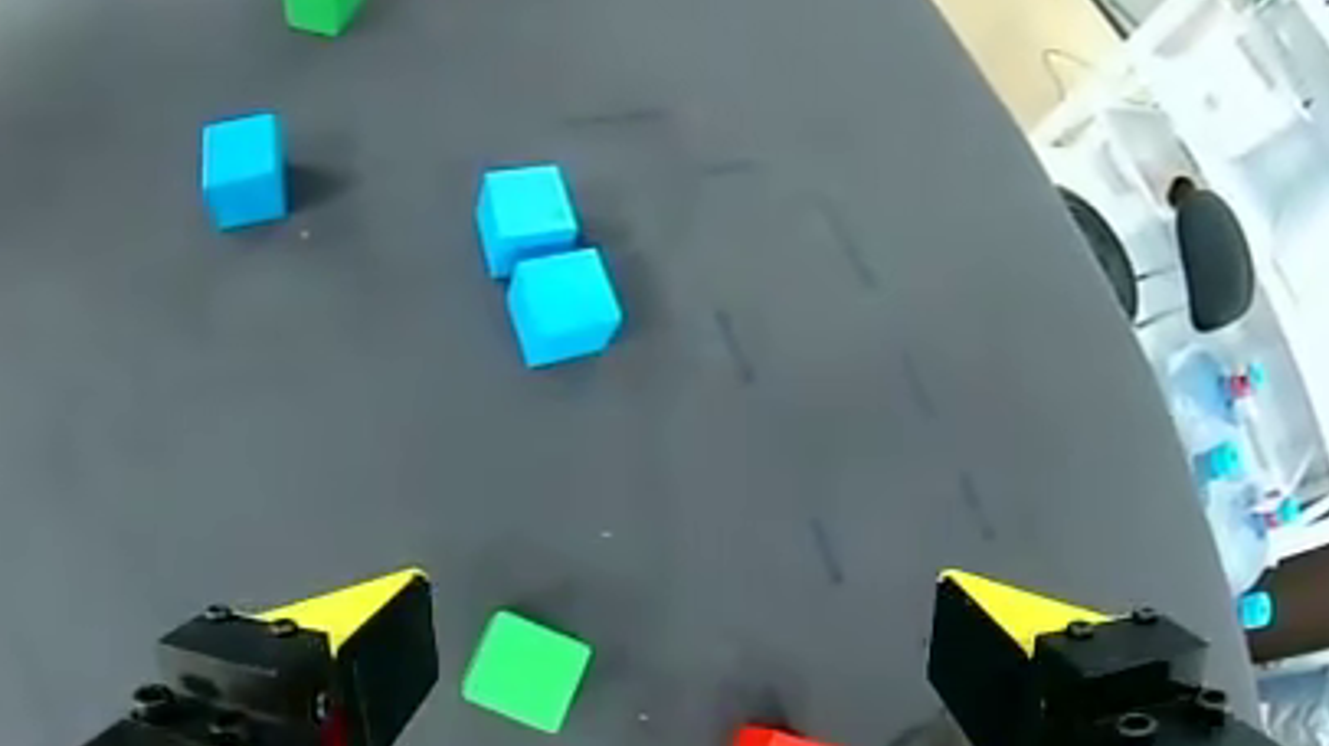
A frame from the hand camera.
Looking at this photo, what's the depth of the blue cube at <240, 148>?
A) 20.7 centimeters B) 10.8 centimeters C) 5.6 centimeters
A)
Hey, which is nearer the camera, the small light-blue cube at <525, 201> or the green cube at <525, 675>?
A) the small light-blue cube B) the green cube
B)
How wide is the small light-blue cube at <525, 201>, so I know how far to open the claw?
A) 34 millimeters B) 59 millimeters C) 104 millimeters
A)
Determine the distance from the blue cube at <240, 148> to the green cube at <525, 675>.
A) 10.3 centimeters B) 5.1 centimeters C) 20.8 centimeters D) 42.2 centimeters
C)
